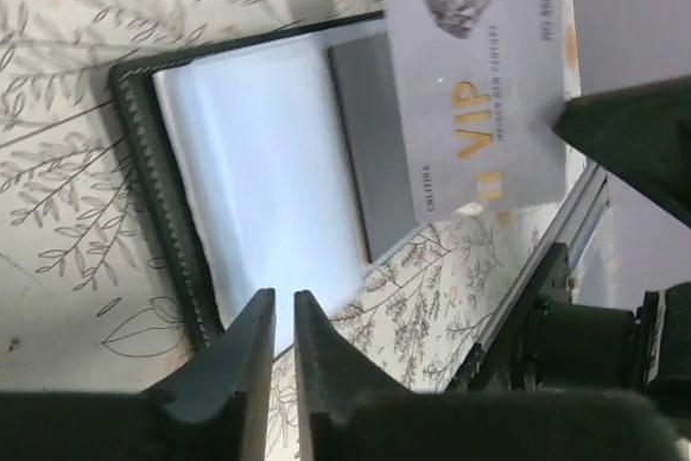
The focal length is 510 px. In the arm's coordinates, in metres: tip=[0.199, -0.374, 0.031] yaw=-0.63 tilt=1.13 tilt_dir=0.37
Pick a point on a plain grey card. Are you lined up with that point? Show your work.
Plain grey card: at (361, 57)
Going straight down, the gripper lands at: (284, 299)
Offset right in the image ≈ 0.057 m
Offset up in the image ≈ 0.087 m
Image right, in the arm's axes = (cos(yaw), sin(yaw)) = (cos(-0.63), sin(-0.63)) = (0.808, -0.589)
Image up, in the arm's axes = (-sin(yaw), cos(yaw)) = (0.589, 0.808)
Move = offset right × image right + offset up × image up = 0.057 × (0.808, -0.589) + 0.087 × (0.589, 0.808) = (0.097, 0.037) m
New position = tip + move = (0.199, -0.374) + (0.097, 0.037) = (0.296, -0.337) m
Distance to move = √(0.097² + 0.037²) = 0.104 m
Lined up (within 0.02 m)? 0.104 ≥ 0.02, so no
